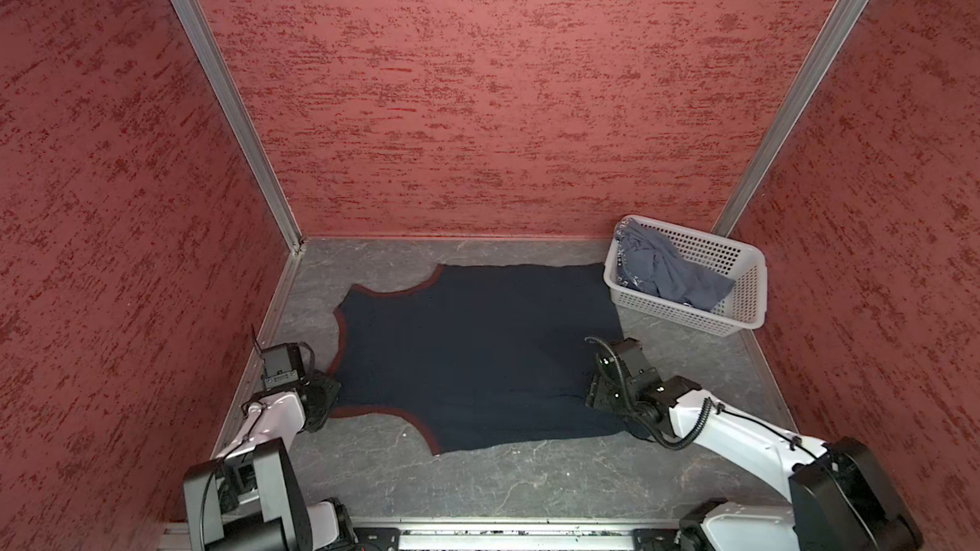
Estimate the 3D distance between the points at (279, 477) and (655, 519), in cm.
66.8
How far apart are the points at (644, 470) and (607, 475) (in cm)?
7.4
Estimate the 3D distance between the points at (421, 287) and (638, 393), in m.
0.61
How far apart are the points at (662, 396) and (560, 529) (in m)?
0.34
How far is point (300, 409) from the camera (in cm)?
63.2
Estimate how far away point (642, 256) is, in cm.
104.0
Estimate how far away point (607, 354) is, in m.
0.71
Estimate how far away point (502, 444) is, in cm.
87.3
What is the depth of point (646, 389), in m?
0.69
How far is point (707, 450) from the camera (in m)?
0.58
